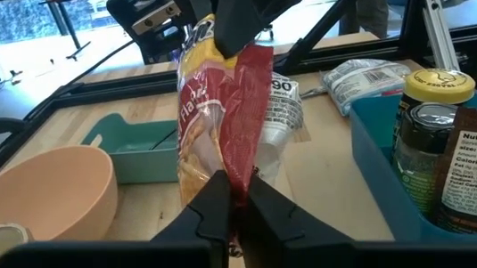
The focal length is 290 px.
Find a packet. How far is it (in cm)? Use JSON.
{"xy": [364, 77], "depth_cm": 41.2}
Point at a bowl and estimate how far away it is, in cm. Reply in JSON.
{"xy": [53, 196], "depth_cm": 34.0}
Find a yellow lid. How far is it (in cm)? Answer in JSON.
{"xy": [441, 85], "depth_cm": 24.0}
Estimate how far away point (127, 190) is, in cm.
37.1
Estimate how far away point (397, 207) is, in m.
0.235
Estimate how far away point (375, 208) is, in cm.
28.3
